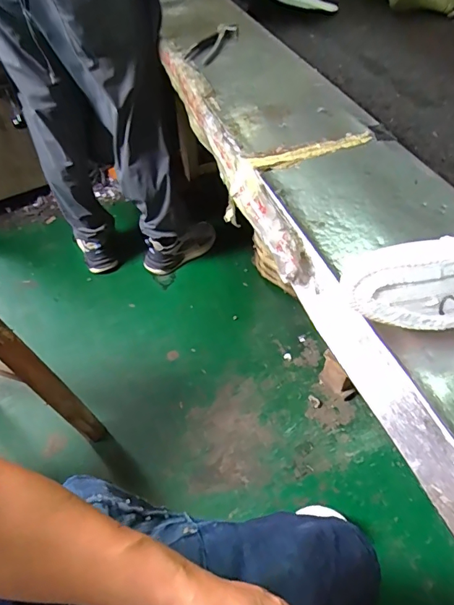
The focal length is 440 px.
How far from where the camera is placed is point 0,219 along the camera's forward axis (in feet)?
5.69

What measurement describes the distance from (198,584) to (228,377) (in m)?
0.87

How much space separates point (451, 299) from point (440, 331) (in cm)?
4.2

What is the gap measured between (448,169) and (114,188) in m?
1.40

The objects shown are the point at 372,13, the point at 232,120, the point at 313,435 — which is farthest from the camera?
the point at 372,13

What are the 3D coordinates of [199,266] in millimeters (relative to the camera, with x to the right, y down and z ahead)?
(-93, -120, 1493)

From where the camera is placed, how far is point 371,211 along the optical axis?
0.55 metres

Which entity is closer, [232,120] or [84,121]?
[232,120]

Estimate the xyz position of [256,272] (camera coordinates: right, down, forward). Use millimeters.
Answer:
(100, -100, 1472)

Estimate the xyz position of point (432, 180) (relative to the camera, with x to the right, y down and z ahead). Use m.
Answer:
(0.272, -0.162, 0.584)

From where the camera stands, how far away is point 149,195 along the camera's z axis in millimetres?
1246

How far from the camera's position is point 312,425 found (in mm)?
1099

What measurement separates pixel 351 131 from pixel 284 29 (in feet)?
2.24

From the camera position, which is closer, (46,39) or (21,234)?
(46,39)

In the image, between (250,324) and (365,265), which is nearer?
(365,265)

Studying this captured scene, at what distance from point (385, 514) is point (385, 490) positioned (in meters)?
0.06

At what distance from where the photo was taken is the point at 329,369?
1157 millimetres

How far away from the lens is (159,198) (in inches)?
49.35

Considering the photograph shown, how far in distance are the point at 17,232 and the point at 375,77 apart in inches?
49.37

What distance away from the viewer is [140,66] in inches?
39.77

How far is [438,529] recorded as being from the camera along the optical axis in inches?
37.39

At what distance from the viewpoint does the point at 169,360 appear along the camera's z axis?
1236mm

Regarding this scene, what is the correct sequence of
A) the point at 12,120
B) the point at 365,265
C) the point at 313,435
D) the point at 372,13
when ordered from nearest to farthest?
the point at 365,265 < the point at 313,435 < the point at 372,13 < the point at 12,120
